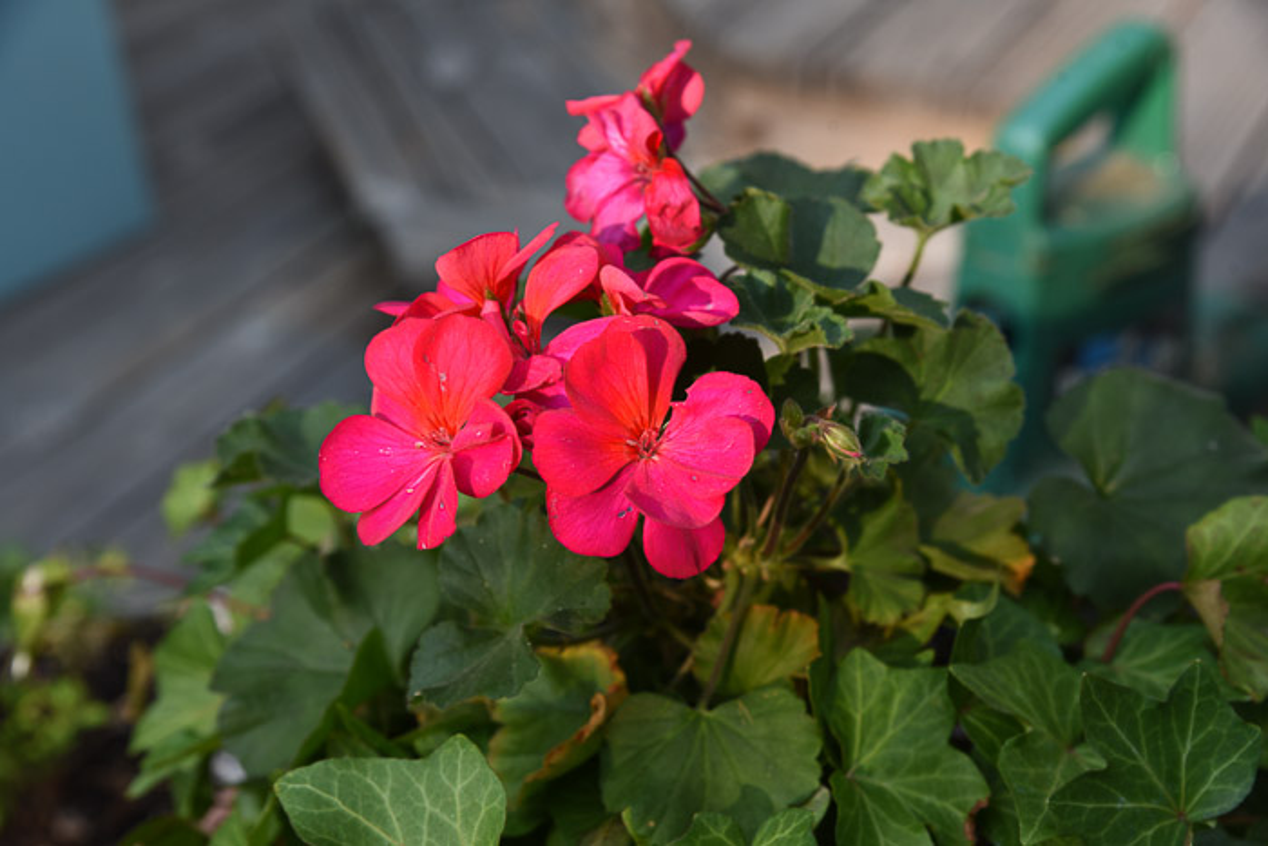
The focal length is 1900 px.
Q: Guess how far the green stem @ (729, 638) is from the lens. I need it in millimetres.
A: It's 409 millimetres away.
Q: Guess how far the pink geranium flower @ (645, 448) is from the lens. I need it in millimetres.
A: It's 363 millimetres away.
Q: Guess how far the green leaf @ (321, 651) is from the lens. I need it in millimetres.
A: It's 455 millimetres away.
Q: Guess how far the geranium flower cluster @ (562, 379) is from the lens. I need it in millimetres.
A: It's 367 millimetres away.
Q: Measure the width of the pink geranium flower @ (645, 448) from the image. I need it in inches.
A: Maybe 1.8 inches.
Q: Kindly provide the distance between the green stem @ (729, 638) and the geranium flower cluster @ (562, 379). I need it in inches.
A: Roughly 3.0 inches.
